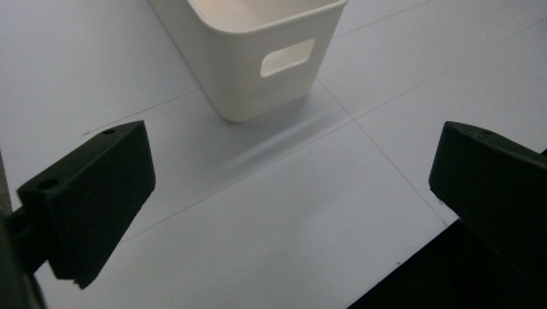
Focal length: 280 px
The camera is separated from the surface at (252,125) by 23 cm.
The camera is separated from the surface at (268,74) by 19 cm.
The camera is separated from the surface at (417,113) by 25 cm.
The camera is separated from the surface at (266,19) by 29 cm.
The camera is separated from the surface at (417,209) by 21 cm.
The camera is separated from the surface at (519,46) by 31 cm.
